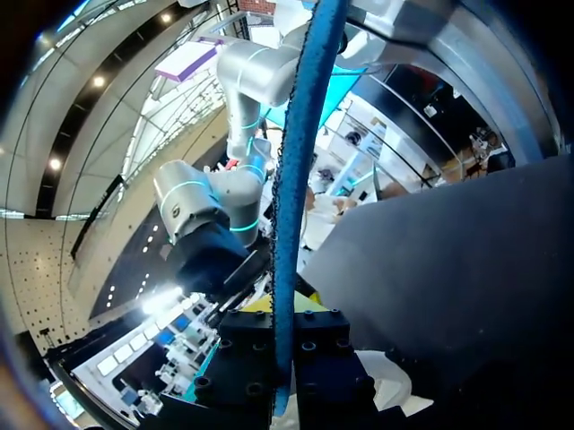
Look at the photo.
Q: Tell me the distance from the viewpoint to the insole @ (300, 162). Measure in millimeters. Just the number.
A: 47
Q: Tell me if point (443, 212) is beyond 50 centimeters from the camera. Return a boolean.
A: false
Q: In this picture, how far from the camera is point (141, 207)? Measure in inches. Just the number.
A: 180.1
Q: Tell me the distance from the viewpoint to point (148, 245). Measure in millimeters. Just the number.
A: 5270
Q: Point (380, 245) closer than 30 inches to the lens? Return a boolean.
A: true
